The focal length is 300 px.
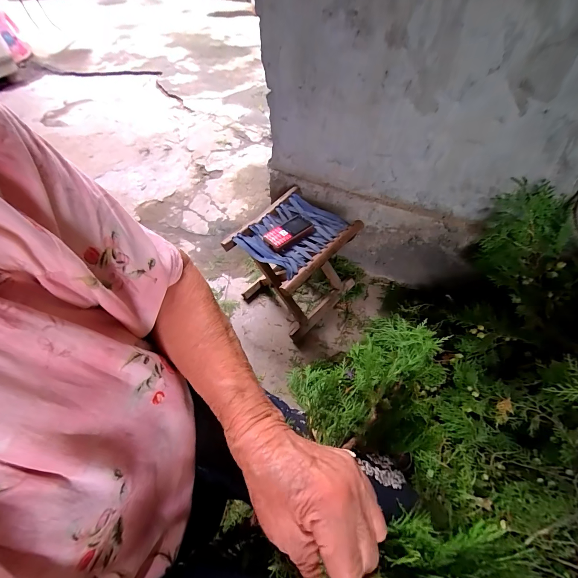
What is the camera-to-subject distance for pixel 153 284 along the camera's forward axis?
26.6 centimetres

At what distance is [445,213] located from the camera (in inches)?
27.48

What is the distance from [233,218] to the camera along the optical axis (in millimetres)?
1092

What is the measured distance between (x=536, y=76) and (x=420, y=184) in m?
0.250

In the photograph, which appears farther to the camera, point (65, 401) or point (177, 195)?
point (177, 195)

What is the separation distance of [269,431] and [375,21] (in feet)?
2.102

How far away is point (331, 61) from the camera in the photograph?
55.6cm

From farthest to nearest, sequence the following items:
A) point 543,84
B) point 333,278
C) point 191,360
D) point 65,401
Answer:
point 333,278 > point 543,84 > point 191,360 > point 65,401

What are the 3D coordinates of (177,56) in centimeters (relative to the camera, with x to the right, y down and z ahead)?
(-72.0, -150.1, 191.2)

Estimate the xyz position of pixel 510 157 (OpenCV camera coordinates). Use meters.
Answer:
(0.430, -0.254, 0.575)

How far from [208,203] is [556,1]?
98.9cm

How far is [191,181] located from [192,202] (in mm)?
141

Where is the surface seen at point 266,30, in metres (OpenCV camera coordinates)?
(-0.044, -0.495, 0.568)

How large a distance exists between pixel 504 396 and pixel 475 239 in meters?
0.346

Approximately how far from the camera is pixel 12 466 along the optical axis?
17.7 centimetres

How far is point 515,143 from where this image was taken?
555mm

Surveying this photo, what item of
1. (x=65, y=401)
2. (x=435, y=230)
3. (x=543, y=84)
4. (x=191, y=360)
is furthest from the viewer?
(x=435, y=230)

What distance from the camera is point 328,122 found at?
0.671m

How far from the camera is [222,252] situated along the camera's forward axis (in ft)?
3.248

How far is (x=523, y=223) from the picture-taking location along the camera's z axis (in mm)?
610

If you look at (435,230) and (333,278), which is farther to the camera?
(333,278)

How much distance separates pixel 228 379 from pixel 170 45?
8.413 feet

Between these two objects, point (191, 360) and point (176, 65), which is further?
point (176, 65)
